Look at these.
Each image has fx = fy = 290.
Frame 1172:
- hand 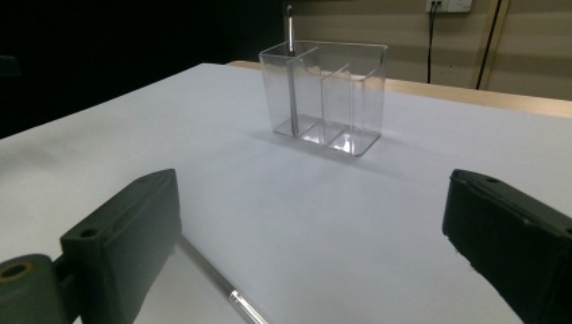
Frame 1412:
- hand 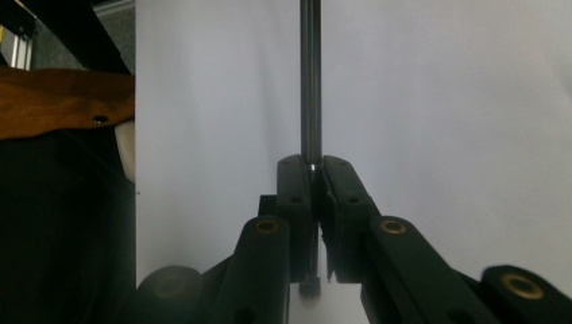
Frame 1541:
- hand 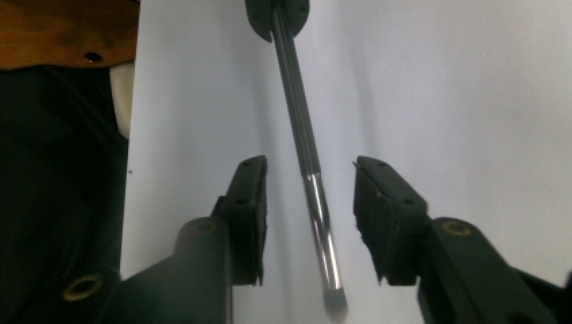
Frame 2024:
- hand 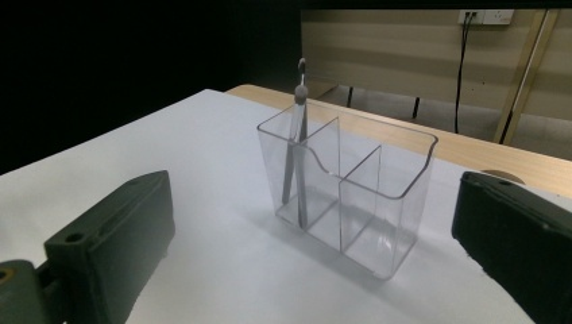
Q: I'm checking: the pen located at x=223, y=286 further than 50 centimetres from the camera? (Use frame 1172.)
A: no
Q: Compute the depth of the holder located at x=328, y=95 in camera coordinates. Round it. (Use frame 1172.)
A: 29 centimetres
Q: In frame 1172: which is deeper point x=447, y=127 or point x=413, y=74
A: point x=413, y=74
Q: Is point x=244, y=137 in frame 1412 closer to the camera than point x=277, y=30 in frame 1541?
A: no
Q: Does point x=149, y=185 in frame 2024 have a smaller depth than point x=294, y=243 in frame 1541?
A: yes
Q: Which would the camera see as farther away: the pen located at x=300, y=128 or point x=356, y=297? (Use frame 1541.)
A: point x=356, y=297
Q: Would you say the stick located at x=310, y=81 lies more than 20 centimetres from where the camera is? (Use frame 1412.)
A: no
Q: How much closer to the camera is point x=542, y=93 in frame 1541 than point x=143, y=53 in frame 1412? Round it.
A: 7 centimetres
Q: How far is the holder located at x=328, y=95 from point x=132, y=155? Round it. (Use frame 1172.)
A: 26 centimetres
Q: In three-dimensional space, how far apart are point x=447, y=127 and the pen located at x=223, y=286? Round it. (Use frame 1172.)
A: 30 centimetres
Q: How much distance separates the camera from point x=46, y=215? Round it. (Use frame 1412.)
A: 23 centimetres
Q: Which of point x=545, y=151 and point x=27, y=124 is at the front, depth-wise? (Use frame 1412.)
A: point x=545, y=151
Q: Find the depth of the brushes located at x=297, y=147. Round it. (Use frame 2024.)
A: 22 centimetres
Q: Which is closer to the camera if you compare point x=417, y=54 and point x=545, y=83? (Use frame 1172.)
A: point x=545, y=83
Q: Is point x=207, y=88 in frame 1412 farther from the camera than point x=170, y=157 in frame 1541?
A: yes
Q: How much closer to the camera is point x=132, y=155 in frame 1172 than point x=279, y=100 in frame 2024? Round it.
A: 22 centimetres
